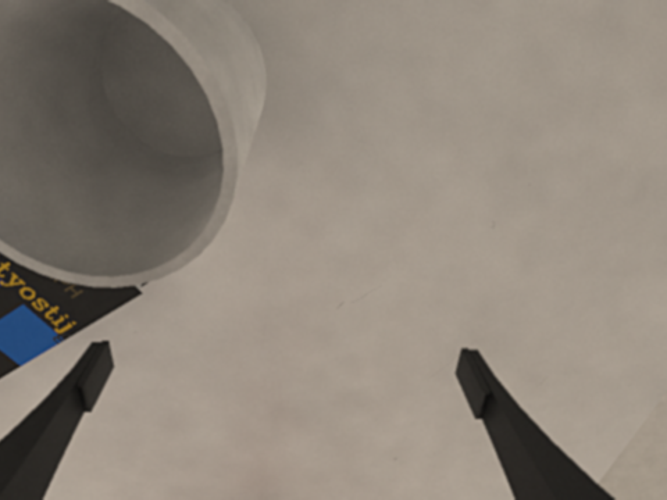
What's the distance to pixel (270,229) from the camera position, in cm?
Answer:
20.9 centimeters
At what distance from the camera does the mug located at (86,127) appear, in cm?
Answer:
15.1 centimeters
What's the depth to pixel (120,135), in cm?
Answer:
16.9 centimeters
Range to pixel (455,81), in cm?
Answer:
18.3 centimeters
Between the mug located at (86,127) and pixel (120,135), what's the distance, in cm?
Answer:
1.9 centimeters
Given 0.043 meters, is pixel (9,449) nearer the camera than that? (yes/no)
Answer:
no
